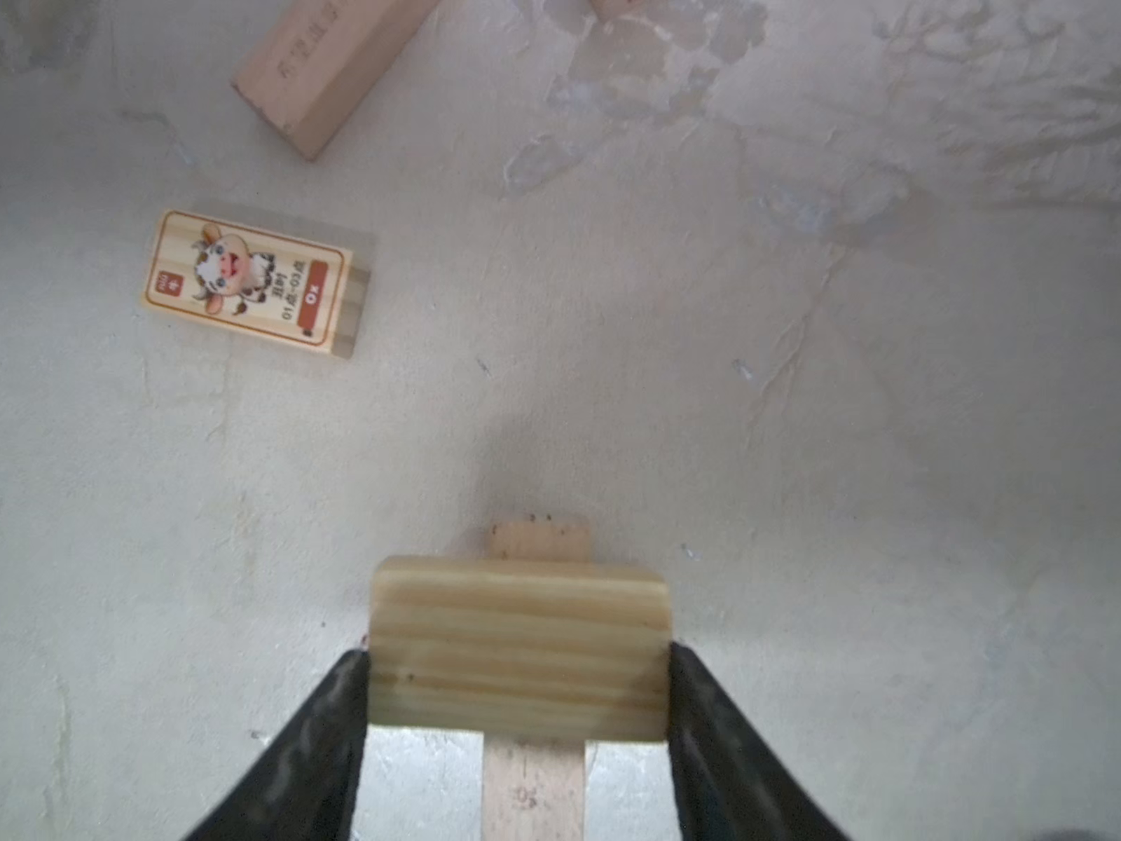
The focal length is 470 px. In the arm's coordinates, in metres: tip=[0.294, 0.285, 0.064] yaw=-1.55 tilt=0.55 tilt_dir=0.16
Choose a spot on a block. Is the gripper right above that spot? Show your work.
Block: at (517, 619)
Spot straight below the gripper: (510, 684)
Gap right in the image ≈ 0.001 m
Gap up in the image ≈ 0.012 m
Image right, in the arm's axes = (cos(yaw), sin(yaw)) = (cos(-1.55), sin(-1.55)) = (0.021, -1.000)
Image up, in the arm's axes = (-sin(yaw), cos(yaw)) = (1.000, 0.021)
Move = gap right × image right + gap up × image up = 0.001 × (0.021, -1.000) + 0.012 × (1.000, 0.021) = (0.012, -0.001) m
Goal = tip + move = (0.294, 0.285) + (0.012, -0.001) = (0.306, 0.284) m
Length of the move = √(0.012² + (-0.001)²) = 0.012 m
Lined up (within 0.02 m)? 0.012 < 0.02, so yes
